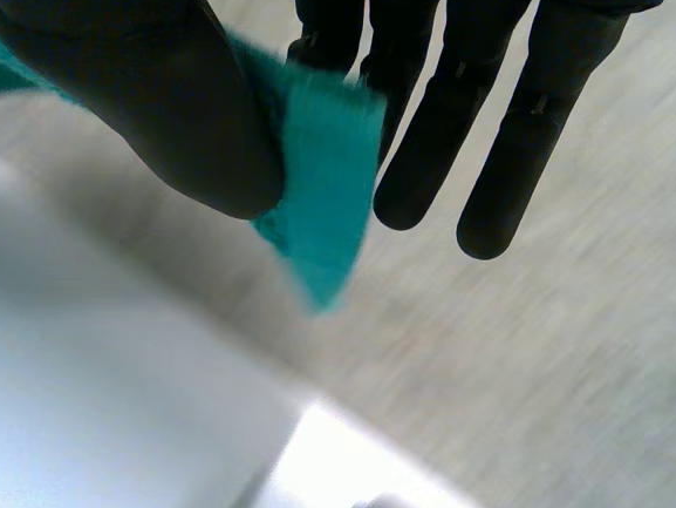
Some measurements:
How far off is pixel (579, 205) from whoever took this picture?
52.9 centimeters
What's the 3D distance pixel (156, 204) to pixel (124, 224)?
6.0 centimeters
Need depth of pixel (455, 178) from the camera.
55.6 centimeters
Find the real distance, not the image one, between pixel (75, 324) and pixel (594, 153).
59.7 centimeters
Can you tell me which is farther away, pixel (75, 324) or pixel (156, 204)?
pixel (156, 204)
